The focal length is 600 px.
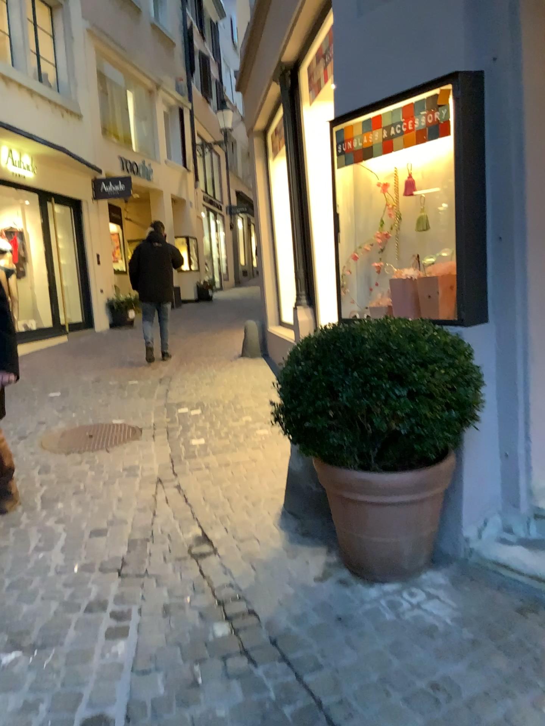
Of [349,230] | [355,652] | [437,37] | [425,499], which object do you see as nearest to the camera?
[355,652]

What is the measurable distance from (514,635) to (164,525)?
1.64m

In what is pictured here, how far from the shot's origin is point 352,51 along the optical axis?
2.73 meters

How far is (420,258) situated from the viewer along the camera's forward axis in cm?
267

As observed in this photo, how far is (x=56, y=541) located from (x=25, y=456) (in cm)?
138

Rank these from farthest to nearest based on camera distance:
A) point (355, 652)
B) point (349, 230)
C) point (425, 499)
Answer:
point (349, 230)
point (425, 499)
point (355, 652)

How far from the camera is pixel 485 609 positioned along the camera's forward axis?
2.12 metres

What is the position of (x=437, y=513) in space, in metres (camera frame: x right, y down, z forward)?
(0.65, 0.62, 2.36)

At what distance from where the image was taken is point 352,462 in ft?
7.34

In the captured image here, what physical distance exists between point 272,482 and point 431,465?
1317 millimetres

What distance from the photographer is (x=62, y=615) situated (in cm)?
221

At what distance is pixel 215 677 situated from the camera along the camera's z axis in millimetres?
1845

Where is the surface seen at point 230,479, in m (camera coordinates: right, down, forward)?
(-0.24, 0.72, 3.49)

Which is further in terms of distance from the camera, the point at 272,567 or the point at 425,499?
the point at 272,567

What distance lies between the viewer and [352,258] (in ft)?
10.0

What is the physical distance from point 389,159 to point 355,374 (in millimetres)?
1265

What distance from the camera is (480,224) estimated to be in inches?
92.9

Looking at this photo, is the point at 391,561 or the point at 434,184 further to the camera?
the point at 434,184

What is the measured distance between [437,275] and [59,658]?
6.60 feet

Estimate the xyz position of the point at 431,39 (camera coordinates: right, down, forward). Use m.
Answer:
(0.64, -1.26, 2.40)

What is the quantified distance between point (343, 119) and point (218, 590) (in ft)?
7.01

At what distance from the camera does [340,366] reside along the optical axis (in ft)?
6.80

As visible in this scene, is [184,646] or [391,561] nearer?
[184,646]
